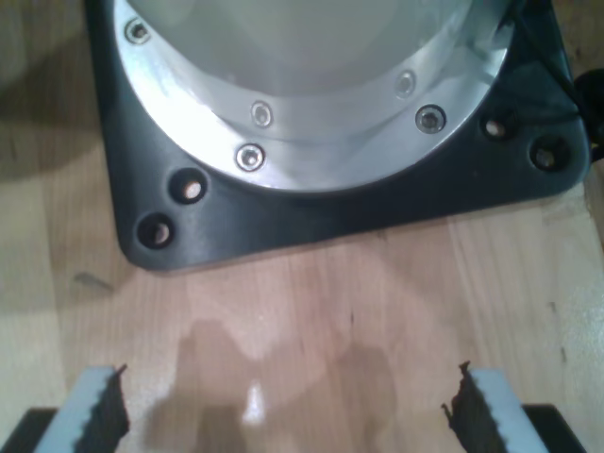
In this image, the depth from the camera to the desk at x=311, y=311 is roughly eighteen centimetres.
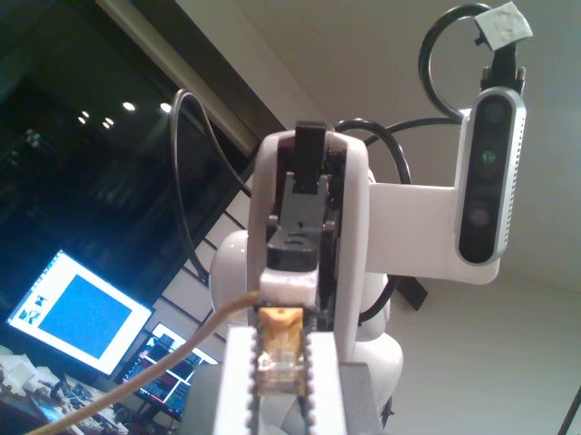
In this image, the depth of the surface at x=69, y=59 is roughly two hundred fourteen centimetres.
